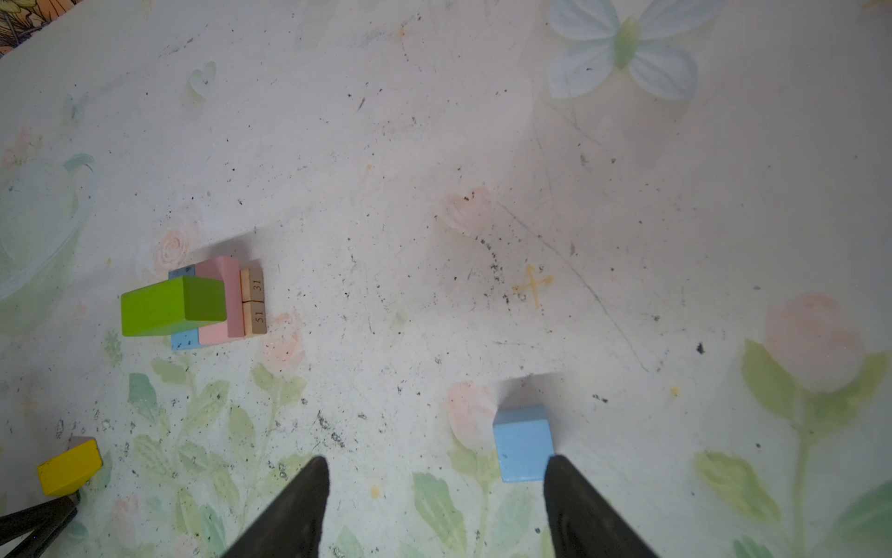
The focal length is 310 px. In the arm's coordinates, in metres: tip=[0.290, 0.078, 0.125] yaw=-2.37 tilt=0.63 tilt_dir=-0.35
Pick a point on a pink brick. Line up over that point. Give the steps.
Pink brick: at (234, 312)
Spot straight below the gripper: (486, 393)
Gap right in the picture ≈ -0.188 m
Gap up in the picture ≈ 0.050 m
Picture right, in the arm's axes = (cos(yaw), sin(yaw)) = (cos(-2.37), sin(-2.37)) = (-0.717, -0.697)
Picture up, in the arm's axes = (-sin(yaw), cos(yaw)) = (0.697, -0.717)
Move = gap right × picture right + gap up × picture up = -0.188 × (-0.717, -0.697) + 0.050 × (0.697, -0.717) = (0.170, 0.095) m
New position = tip + move = (0.290, 0.078) + (0.170, 0.095) = (0.460, 0.173) m
Distance to move = √(0.170² + 0.095²) = 0.195 m
Lined up already (within 0.02 m)? 0.195 ≥ 0.02, so no
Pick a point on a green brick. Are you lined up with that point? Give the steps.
Green brick: at (171, 305)
Spot straight below the gripper: (486, 393)
Gap right in the picture ≈ -0.199 m
Gap up in the picture ≈ 0.054 m
Picture right, in the arm's axes = (cos(yaw), sin(yaw)) = (cos(-2.37), sin(-2.37)) = (-0.717, -0.697)
Picture up, in the arm's axes = (-sin(yaw), cos(yaw)) = (0.697, -0.717)
Move = gap right × picture right + gap up × picture up = -0.199 × (-0.717, -0.697) + 0.054 × (0.697, -0.717) = (0.180, 0.100) m
New position = tip + move = (0.290, 0.078) + (0.180, 0.100) = (0.470, 0.178) m
Distance to move = √(0.180² + 0.100²) = 0.206 m
Lined up (within 0.02 m)? 0.206 ≥ 0.02, so no
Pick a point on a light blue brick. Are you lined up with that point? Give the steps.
Light blue brick: at (186, 338)
Spot straight below the gripper: (486, 393)
Gap right in the picture ≈ -0.226 m
Gap up in the picture ≈ 0.032 m
Picture right, in the arm's axes = (cos(yaw), sin(yaw)) = (cos(-2.37), sin(-2.37)) = (-0.717, -0.697)
Picture up, in the arm's axes = (-sin(yaw), cos(yaw)) = (0.697, -0.717)
Move = gap right × picture right + gap up × picture up = -0.226 × (-0.717, -0.697) + 0.032 × (0.697, -0.717) = (0.184, 0.135) m
New position = tip + move = (0.290, 0.078) + (0.184, 0.135) = (0.474, 0.213) m
Distance to move = √(0.184² + 0.135²) = 0.228 m
Lined up (within 0.02 m)? 0.228 ≥ 0.02, so no
